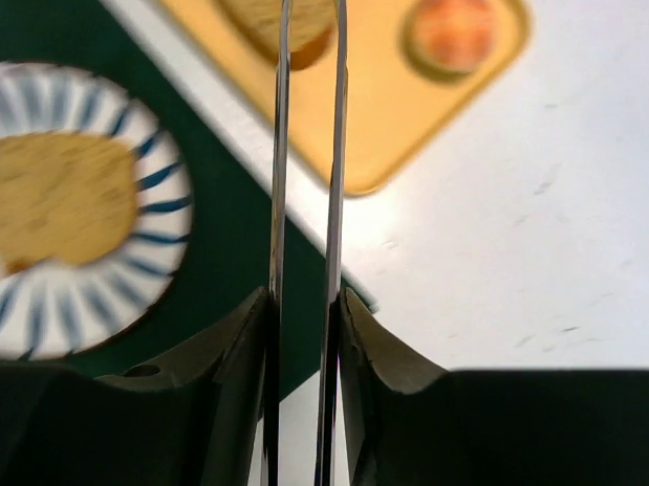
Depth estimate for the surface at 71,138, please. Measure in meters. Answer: 0.267 m
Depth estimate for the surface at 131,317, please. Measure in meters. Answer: 0.291 m
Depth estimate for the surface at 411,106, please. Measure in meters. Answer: 0.333 m
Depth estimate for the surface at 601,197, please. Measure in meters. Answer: 0.360 m
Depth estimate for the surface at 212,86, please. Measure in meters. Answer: 0.315 m
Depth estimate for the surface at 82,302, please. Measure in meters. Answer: 0.290 m
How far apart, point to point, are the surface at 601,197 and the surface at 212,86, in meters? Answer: 0.342 m
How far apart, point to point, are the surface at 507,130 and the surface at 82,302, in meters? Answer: 0.361 m
